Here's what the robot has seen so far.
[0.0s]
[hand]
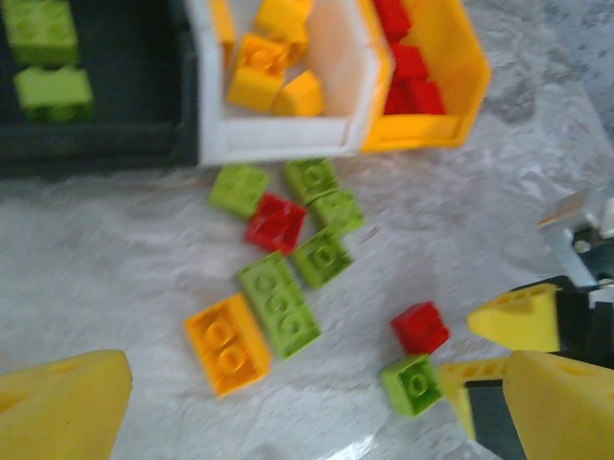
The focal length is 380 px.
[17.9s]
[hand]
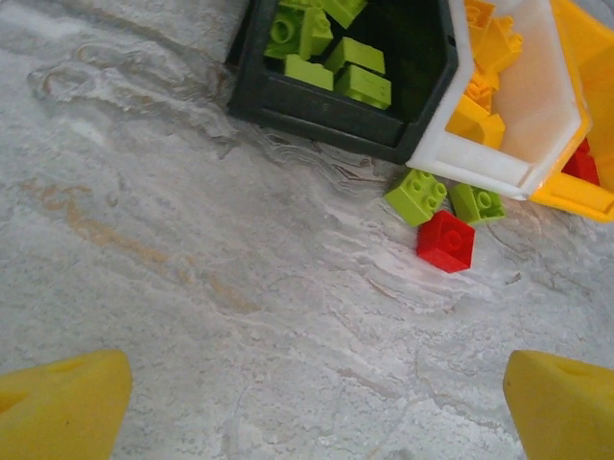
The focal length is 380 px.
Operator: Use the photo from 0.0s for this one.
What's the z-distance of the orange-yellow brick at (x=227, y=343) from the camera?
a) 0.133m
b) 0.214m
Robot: b
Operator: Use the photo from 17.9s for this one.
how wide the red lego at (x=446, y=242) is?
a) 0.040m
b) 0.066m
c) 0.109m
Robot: a
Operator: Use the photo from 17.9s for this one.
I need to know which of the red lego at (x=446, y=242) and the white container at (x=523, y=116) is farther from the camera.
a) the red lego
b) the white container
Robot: b
